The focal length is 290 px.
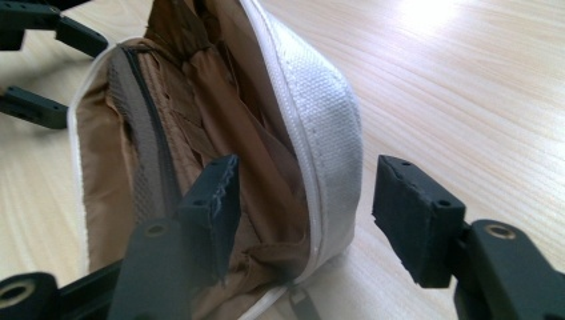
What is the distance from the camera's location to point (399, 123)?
0.686 feet

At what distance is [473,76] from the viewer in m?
0.233

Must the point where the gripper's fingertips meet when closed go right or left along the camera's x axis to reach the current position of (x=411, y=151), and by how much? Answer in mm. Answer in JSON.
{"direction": "right", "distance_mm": 78}

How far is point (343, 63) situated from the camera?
25.9 centimetres

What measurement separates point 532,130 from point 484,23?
14.2 centimetres

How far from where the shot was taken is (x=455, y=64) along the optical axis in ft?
0.800

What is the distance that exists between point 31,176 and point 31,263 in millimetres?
70

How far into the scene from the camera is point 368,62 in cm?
25.6

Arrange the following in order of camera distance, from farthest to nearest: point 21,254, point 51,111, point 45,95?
point 45,95, point 51,111, point 21,254

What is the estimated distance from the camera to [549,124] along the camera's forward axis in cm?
19.7

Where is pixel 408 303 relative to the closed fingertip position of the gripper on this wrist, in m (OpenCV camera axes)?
(0.054, 0.065, 0.031)

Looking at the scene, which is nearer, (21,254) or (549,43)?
(21,254)

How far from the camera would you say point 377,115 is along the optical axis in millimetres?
216

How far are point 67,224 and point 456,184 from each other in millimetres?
244

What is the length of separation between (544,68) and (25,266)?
39.0cm

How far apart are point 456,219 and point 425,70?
0.687ft

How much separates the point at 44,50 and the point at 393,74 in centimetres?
37.2

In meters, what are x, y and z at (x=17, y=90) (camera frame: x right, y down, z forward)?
(-0.192, -0.051, 0.209)

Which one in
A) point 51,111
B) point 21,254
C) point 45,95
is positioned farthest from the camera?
point 45,95

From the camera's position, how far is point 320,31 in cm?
29.5

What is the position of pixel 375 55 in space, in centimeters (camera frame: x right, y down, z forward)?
(8.4, -9.4, 26.1)

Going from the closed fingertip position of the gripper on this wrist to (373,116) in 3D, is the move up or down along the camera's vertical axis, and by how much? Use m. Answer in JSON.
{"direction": "up", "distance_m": 0.039}

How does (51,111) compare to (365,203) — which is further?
(51,111)

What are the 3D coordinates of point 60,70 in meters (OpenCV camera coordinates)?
(-0.228, -0.092, 0.296)

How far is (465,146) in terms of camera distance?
19.2cm

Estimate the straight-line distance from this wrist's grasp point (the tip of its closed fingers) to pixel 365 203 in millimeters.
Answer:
80
